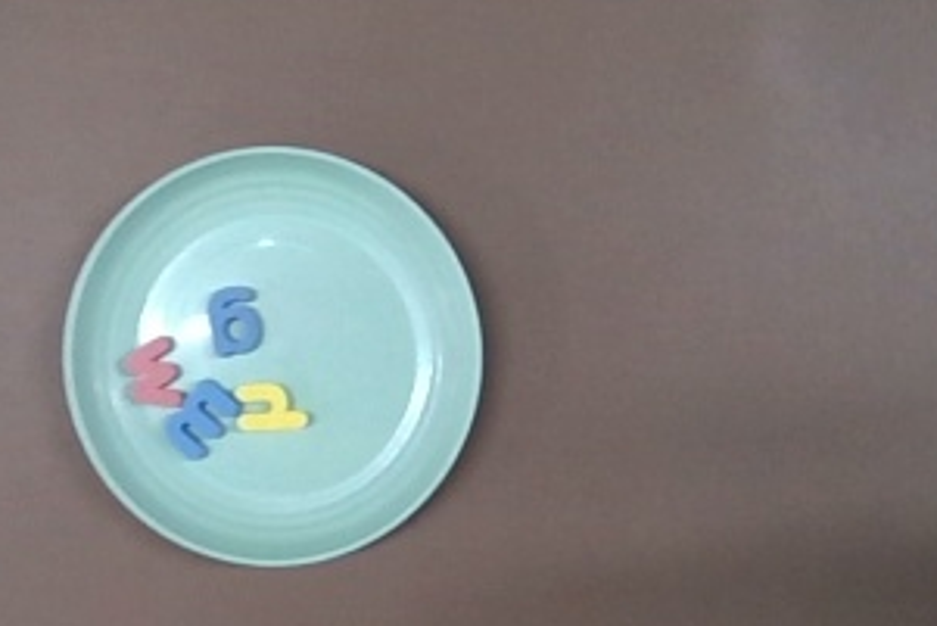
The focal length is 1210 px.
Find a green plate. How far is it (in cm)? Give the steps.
Position in the image: (287, 266)
Edge pixels: (273, 147), (273, 565)
Apparent span = 565 - 147 = 418 px
Real span ~ 19.9 cm
Distance from the camera = focal length * real span / apparent span = 1210 * 19.9 / 418 = 57.6 cm
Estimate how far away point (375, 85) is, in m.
0.587
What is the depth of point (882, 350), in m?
0.589
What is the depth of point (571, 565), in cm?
60.5
